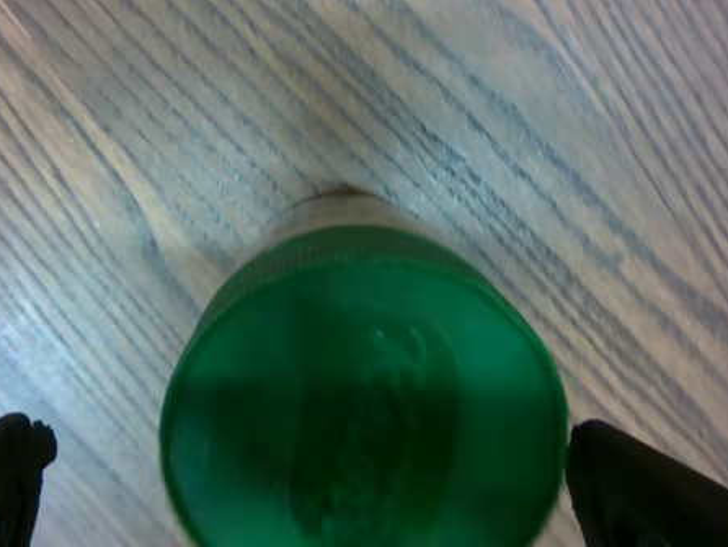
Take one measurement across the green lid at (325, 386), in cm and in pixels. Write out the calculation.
Physical span ≈ 6.2 cm
Endpoints: (168, 386), (560, 386)
Span in pixels = 560 − 168 = 392 px
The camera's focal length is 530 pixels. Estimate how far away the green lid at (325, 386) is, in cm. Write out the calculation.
Distance from the camera = focal length × physical span / span in pixels = 530 × 6.2 / 392 = 8.4 cm
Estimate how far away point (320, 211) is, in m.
0.145
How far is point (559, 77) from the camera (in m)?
0.153
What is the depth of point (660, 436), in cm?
17.5
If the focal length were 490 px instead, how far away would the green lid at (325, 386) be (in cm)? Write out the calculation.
Distance from the camera = focal length × physical span / span in pixels = 490 × 6.2 / 392 = 7.8 cm
